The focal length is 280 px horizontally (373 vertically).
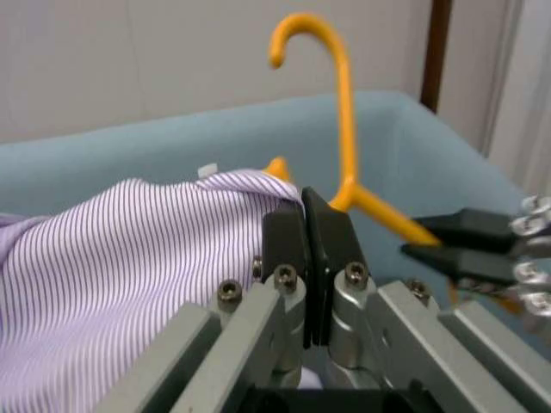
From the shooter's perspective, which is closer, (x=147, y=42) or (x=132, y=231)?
(x=132, y=231)

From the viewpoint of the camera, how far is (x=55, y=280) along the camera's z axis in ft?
0.473

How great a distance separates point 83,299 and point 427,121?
713mm

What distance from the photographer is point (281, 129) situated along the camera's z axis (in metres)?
0.612

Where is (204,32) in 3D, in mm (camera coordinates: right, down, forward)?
(-143, -274, 579)

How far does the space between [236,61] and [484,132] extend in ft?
3.013

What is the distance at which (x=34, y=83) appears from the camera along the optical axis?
49.6cm

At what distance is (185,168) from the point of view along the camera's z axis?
0.550 metres

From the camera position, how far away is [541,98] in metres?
0.840

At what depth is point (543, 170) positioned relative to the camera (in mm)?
851

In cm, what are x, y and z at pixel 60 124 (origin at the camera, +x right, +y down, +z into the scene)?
(-40.5, -11.9, 52.8)

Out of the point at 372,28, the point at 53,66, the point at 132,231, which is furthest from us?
the point at 372,28

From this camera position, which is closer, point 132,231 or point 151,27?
point 132,231

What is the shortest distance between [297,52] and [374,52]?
0.738ft

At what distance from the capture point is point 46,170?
1.538ft

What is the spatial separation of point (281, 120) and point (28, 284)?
0.527 metres

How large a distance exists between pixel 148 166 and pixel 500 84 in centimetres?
109.0

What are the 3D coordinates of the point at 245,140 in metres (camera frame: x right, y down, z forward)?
(-0.057, -0.105, 0.585)

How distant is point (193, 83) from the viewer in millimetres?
599

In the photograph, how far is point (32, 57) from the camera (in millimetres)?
485

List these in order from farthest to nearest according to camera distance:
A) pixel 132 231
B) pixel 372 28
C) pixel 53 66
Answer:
pixel 372 28 > pixel 53 66 > pixel 132 231

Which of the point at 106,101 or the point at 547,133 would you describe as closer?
the point at 106,101

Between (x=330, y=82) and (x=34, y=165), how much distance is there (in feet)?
2.069
